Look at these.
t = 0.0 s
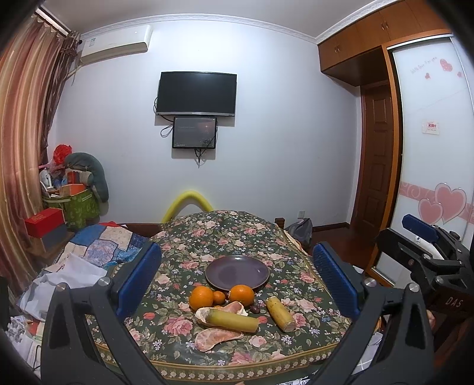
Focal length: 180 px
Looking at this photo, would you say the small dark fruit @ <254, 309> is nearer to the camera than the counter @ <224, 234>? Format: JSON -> {"answer": true}
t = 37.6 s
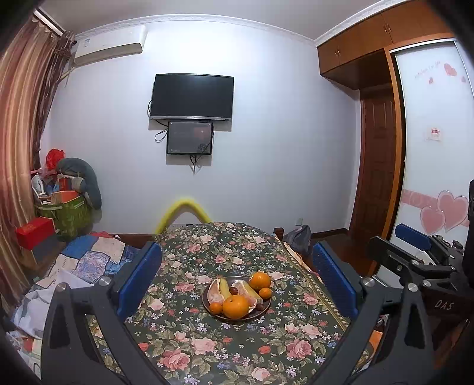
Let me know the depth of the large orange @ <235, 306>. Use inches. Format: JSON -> {"answer_in": 14.5}
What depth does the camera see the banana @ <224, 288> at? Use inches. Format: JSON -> {"answer_in": 18.6}
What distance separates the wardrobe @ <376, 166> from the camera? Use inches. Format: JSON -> {"answer_in": 68.4}
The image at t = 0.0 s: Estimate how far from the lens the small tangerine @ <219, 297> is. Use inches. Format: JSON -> {"answer_in": 15.9}
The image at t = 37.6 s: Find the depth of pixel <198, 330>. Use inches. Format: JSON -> {"answer_in": 13.2}
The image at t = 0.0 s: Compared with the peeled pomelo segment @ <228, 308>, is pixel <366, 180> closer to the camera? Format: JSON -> {"answer": false}
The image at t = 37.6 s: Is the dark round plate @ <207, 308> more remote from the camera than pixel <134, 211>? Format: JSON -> {"answer": false}
